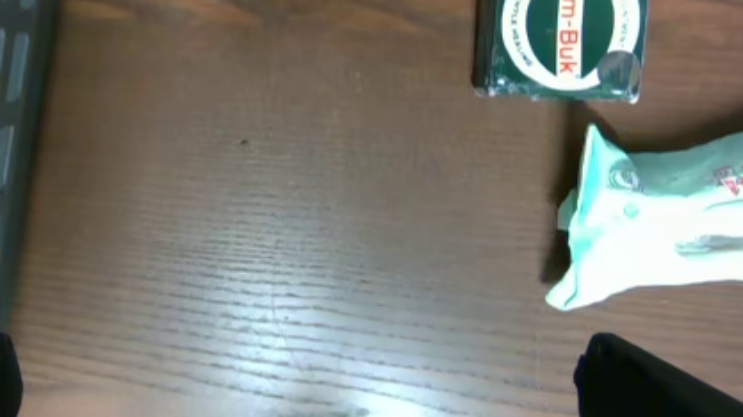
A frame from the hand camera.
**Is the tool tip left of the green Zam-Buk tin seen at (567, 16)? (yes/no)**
yes

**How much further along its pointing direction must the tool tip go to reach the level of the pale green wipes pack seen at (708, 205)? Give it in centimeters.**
12.4 cm

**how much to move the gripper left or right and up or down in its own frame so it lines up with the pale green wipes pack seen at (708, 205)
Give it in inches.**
6.4 in right, then 1.6 in down

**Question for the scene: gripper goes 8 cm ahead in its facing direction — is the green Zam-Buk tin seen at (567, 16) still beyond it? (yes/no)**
yes

